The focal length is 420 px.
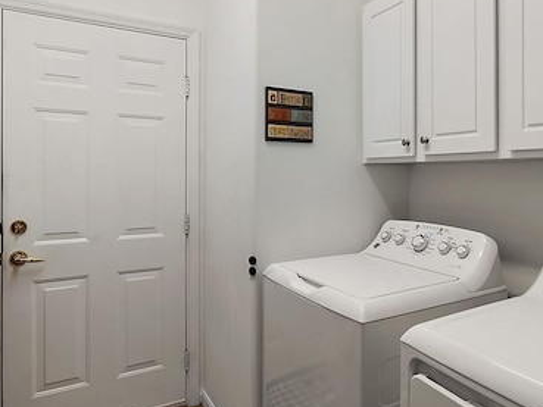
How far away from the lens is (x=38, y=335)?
225 cm

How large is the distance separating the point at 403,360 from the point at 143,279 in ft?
5.49

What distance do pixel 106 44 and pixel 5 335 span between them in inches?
56.9

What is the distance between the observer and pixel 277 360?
5.47 feet

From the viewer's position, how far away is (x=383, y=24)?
1770mm

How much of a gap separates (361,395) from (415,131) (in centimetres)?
99

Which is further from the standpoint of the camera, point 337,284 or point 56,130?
point 56,130

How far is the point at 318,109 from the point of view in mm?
1874

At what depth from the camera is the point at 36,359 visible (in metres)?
2.25

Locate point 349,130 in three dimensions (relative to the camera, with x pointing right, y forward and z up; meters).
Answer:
(0.37, 1.95, 0.35)

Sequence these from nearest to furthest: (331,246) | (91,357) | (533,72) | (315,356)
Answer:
(533,72), (315,356), (331,246), (91,357)

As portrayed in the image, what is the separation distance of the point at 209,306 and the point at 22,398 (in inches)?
35.3

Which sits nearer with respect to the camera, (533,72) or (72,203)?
(533,72)

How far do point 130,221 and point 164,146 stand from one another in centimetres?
43

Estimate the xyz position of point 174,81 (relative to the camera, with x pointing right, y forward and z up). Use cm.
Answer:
(-51, 236, 67)

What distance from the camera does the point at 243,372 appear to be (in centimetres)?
196

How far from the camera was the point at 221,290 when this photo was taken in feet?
7.25

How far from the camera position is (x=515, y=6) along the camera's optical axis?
1.19 metres

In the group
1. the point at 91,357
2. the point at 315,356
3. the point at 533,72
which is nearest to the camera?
the point at 533,72

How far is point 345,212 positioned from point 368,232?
6.8 inches

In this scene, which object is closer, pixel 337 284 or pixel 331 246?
pixel 337 284

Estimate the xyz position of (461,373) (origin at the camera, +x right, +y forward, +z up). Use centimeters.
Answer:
(41, 89, -36)

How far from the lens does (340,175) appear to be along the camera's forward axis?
1.94 m
